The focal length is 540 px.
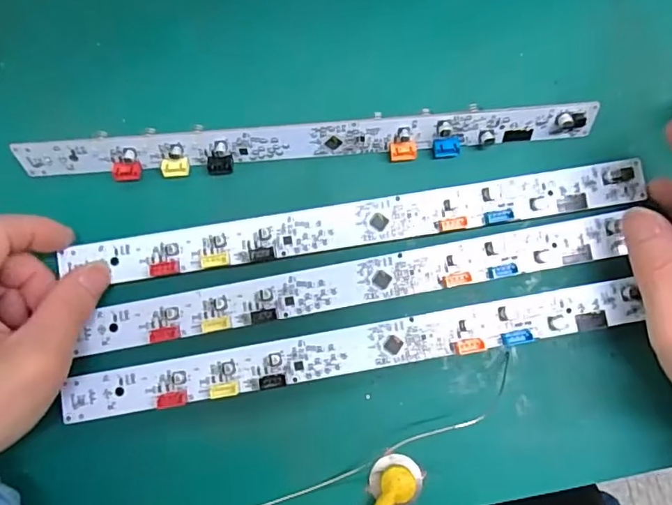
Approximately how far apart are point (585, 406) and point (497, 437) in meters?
0.046

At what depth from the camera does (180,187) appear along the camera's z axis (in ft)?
0.919

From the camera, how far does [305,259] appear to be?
264 mm

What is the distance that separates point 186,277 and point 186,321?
0.022m

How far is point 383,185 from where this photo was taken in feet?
0.927

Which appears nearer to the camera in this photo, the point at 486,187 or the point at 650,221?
the point at 650,221

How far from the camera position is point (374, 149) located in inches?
10.96

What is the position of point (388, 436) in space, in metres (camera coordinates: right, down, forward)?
(0.026, 0.090, 0.261)

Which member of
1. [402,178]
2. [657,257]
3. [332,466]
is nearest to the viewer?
[657,257]

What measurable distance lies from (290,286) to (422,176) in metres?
0.091

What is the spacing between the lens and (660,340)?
0.223m

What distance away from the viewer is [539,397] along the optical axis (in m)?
0.263

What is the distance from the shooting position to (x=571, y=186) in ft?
0.872

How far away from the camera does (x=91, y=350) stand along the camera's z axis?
259mm

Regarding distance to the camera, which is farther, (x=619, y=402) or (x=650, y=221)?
(x=619, y=402)

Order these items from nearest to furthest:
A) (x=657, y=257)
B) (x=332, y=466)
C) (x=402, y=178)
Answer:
(x=657, y=257) < (x=332, y=466) < (x=402, y=178)

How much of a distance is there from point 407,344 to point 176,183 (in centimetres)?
14.4

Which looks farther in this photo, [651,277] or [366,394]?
[366,394]

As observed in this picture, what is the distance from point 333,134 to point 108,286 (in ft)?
0.439

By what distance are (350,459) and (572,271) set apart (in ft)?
0.469

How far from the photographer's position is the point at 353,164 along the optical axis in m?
0.281

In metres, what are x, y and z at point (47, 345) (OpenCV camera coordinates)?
(-0.120, 0.039, 0.223)

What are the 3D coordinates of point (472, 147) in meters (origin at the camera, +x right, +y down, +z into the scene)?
(0.072, -0.055, 0.281)
